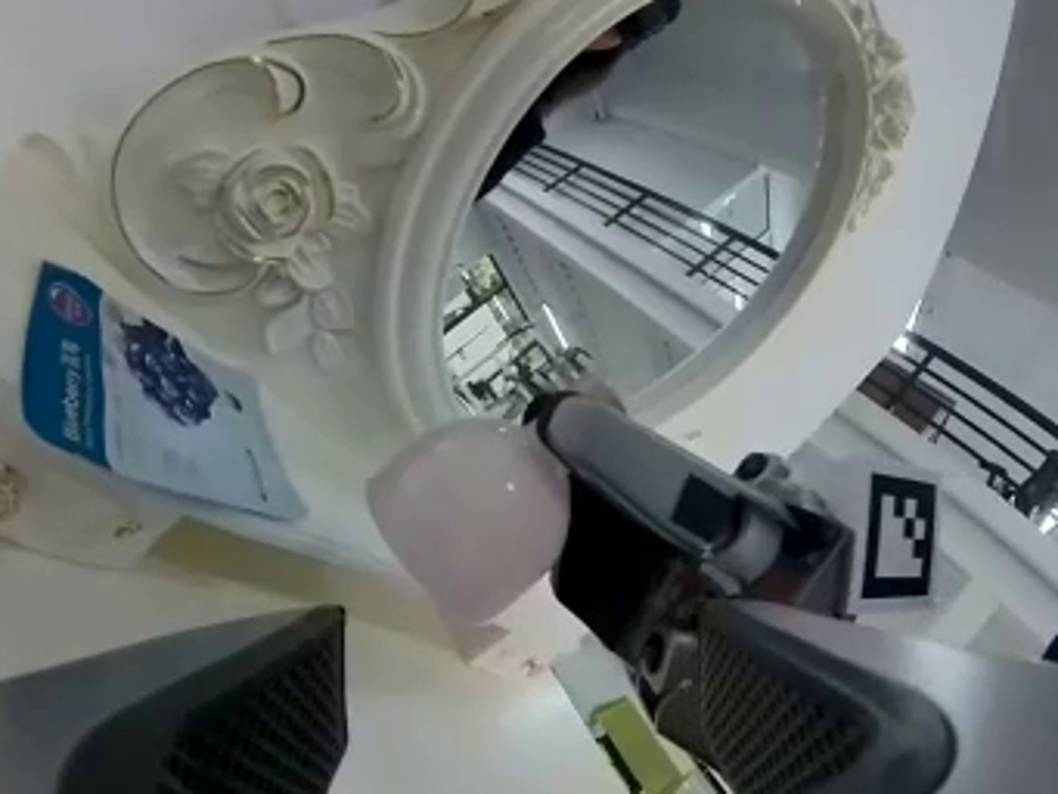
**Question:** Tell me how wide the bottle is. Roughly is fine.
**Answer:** 3 inches.

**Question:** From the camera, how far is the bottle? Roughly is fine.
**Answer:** 6 inches.

